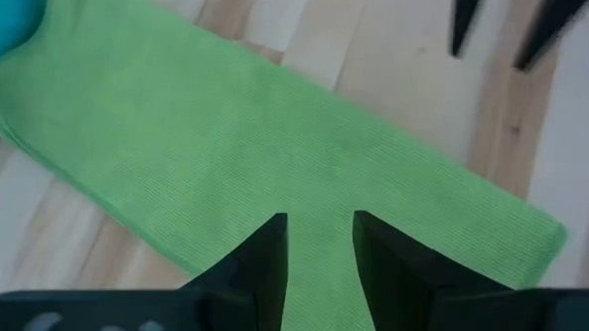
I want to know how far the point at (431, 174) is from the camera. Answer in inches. 8.2 inches
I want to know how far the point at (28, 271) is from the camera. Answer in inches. 8.5 inches
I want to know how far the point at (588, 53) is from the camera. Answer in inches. 8.7 inches
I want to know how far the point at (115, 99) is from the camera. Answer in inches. 9.8 inches
